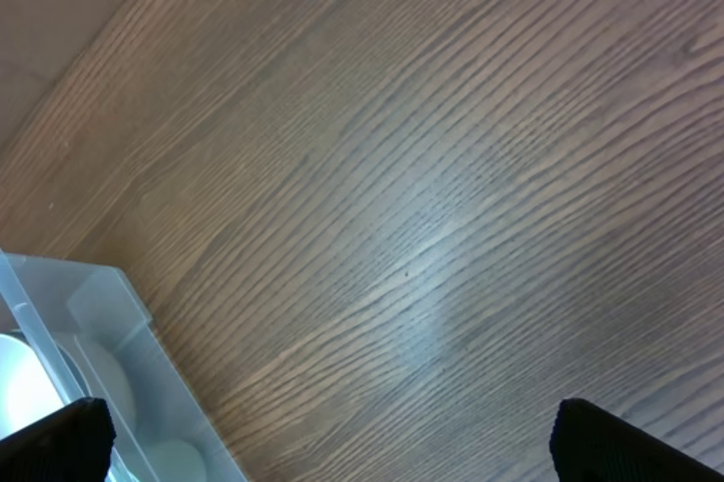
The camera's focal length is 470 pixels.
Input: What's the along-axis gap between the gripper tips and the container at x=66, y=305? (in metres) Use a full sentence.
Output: Along the gripper's pointing direction, the container at x=66, y=305 lies ahead of the fingertips by 0.251m.
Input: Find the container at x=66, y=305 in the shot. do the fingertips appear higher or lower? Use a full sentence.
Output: The fingertips are lower in the shot.
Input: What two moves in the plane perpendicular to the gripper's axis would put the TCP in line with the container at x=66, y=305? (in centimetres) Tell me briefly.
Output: You'd move 21.2cm to the left and 12.2cm down.
